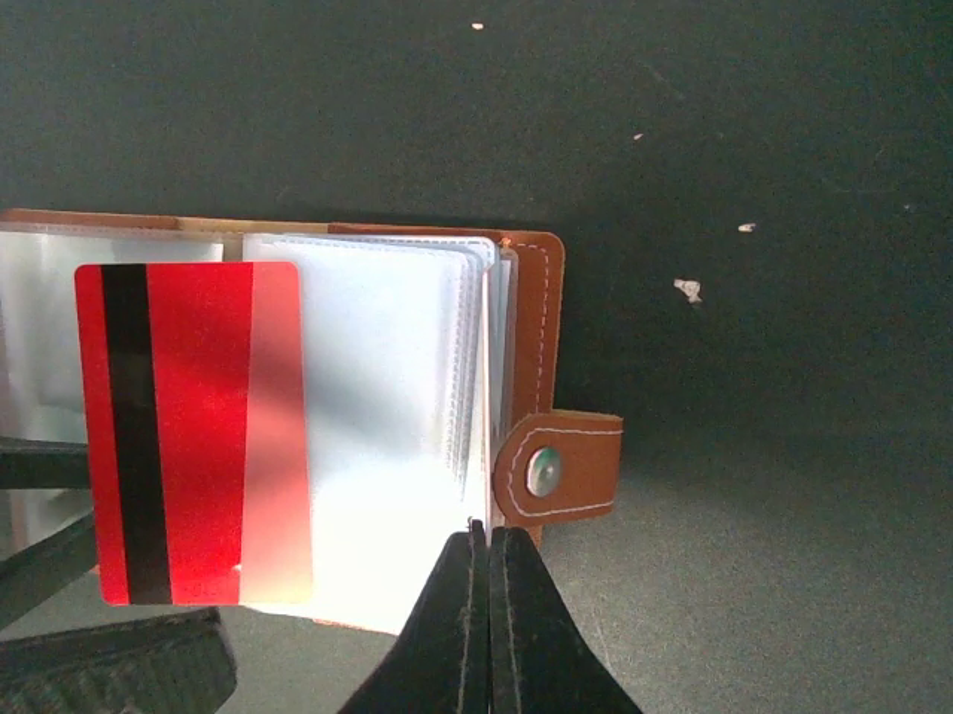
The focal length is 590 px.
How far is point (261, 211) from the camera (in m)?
0.15
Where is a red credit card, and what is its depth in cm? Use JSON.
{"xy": [189, 345], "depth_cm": 13.6}
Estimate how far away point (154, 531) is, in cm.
14.2
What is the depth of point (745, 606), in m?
0.14
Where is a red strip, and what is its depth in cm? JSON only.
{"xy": [200, 304], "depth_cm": 13.4}
